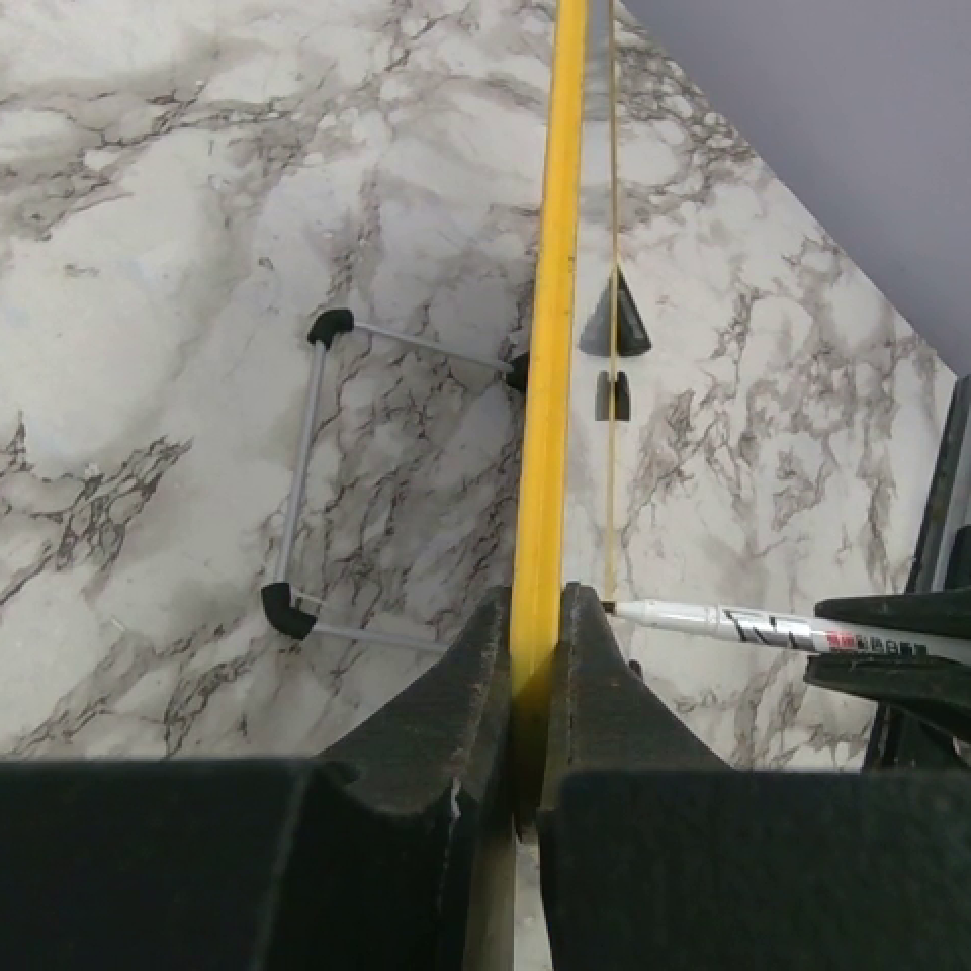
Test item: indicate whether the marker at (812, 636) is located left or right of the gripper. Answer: right
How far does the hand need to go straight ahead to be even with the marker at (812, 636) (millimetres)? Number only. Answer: 46
